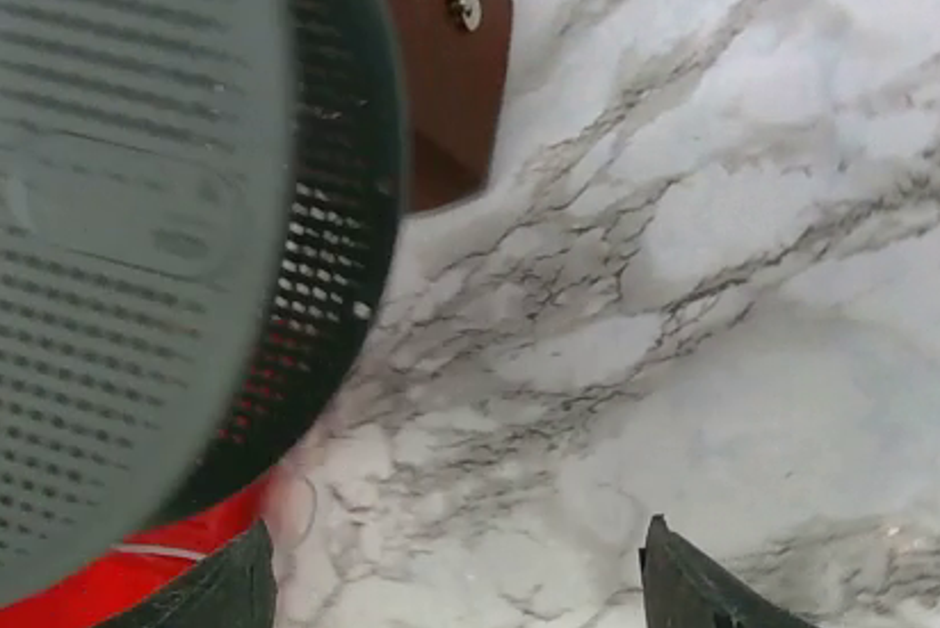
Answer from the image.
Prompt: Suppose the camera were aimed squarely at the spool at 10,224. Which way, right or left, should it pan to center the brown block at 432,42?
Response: right

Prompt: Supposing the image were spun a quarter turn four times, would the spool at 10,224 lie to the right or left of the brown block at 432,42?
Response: left

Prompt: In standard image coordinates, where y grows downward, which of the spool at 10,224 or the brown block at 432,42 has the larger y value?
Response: the spool

